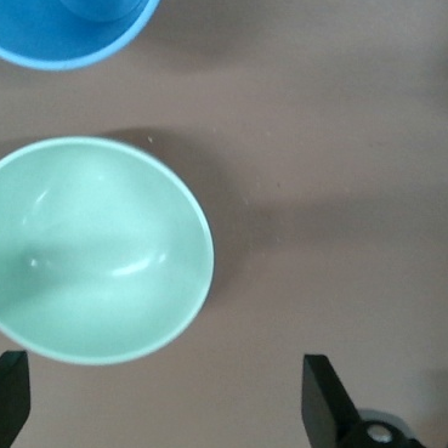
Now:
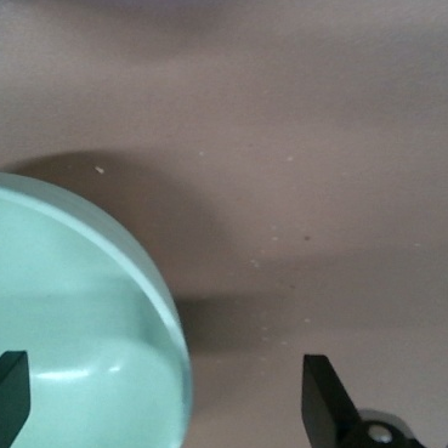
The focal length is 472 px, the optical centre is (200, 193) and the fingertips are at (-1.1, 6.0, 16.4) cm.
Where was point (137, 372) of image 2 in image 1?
[175, 265]
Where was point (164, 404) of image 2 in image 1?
[193, 284]
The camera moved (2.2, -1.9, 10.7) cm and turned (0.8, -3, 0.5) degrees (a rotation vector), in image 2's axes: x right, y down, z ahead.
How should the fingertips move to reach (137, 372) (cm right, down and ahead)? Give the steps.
Same point in image 1: (175, 265)
Lens distortion: small
Without the rotation = (175, 265) rotated by (-0.8, 3, -0.5) degrees = (200, 272)
Shift in y = 272 - 372 = -100 px
Pixels from centre = 272 - 193 = 79 px
Depth = (focal length * move down - pixels from centre * move ahead) / shift = (472 * (-1.9) - 79 * 10.7) / (-100) = (-896.8 - 845.3) / (-100) = -1742.1 / (-100) = 17.4 cm
Right of the camera = (x - centre x) * depth / focal length = (137 - 200) * 17.4 / 472 = -2.3 cm
Down from the camera = (y - centre y) * depth / focal length = (372 - 193) * 17.4 / 472 = 6.6 cm
Offset = (right, down, depth) - fingertips = (-2.3, 6.6, 17.4) - (-1.1, 6.0, 16.4) = (-1.2, 0.6, 1.0) cm
Between the fingers? maybe
